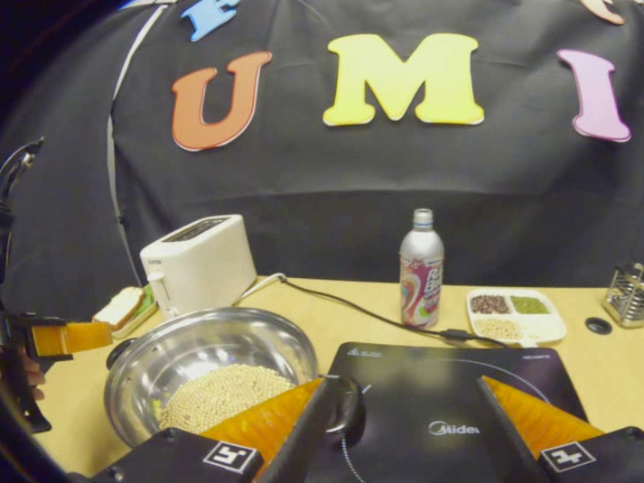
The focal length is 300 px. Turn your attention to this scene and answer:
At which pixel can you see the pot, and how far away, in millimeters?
[179, 366], 351 millimeters

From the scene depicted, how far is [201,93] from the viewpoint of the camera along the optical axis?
64.1 centimetres

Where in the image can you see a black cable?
[360,310]

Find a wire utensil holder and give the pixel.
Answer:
(630, 295)

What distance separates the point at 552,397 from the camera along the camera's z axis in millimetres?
178

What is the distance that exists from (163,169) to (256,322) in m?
0.57

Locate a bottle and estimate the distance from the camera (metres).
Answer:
[422, 268], 0.382 metres

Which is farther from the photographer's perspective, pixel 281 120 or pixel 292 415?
pixel 281 120

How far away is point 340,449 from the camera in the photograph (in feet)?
0.61

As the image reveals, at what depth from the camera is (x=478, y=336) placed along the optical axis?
337 millimetres

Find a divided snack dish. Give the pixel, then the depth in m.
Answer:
(513, 313), 0.380 m

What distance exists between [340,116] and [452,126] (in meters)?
0.25

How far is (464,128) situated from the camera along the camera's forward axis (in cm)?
53.1

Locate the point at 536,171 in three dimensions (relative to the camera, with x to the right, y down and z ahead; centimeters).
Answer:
(44.9, -19.5, 48.9)

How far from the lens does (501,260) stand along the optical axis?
0.58 meters

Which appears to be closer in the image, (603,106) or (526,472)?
(526,472)

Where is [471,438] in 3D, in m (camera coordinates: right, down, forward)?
(0.116, 0.191, 0.166)

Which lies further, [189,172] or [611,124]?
[189,172]

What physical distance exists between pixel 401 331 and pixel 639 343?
1.374 feet

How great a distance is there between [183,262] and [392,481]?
434 mm

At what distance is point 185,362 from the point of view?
359 mm

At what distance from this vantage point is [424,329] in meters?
0.41

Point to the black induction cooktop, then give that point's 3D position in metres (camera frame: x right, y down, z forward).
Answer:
(441, 393), at (0.111, 0.172, 0.232)
